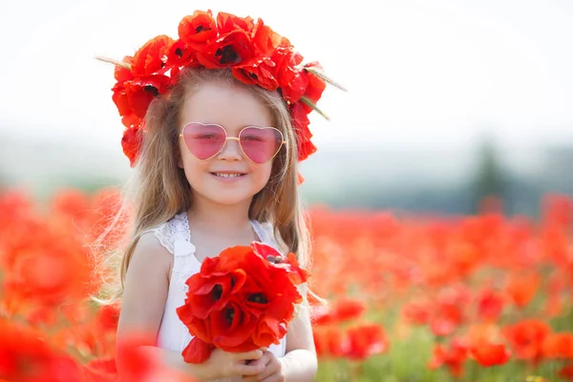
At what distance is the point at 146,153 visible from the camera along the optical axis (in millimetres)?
2092

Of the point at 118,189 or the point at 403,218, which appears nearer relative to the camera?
the point at 118,189

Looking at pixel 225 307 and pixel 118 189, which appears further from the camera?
pixel 118 189

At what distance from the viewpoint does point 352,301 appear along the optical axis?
3.02 m

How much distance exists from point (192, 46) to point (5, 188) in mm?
3938

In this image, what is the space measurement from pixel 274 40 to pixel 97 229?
132cm

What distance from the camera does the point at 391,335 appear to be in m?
3.66

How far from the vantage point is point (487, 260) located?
478 centimetres

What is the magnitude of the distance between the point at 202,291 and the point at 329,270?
8.32 feet

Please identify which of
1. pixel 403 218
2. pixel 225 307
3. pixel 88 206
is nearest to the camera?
pixel 225 307

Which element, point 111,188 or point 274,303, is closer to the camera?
point 274,303

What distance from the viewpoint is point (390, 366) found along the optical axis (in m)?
3.30

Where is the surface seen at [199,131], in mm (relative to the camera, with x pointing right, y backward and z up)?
(-229, -1850, 157)

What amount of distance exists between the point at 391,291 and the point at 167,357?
2.40 metres

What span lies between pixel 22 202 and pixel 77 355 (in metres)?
2.60

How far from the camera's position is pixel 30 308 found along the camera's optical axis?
2723 millimetres

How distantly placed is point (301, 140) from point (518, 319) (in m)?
2.31

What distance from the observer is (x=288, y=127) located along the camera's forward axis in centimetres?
203

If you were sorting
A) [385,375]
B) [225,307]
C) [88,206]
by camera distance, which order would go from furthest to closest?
1. [88,206]
2. [385,375]
3. [225,307]

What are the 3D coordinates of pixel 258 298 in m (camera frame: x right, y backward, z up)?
(-0.06, -1.42, -0.22)

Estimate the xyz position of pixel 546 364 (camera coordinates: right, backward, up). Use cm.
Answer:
(119, -322, -79)

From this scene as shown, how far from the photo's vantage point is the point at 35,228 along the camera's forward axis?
3359 millimetres

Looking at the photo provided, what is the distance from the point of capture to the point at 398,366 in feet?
10.8
